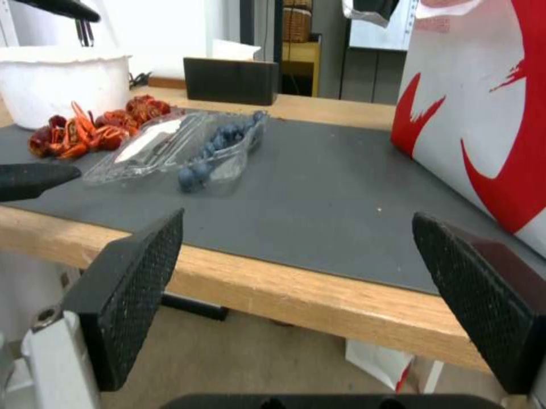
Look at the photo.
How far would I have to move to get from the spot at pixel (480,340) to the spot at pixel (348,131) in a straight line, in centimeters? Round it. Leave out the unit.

49

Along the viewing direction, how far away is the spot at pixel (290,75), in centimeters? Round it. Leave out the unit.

243

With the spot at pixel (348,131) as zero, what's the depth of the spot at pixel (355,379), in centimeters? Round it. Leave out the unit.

48

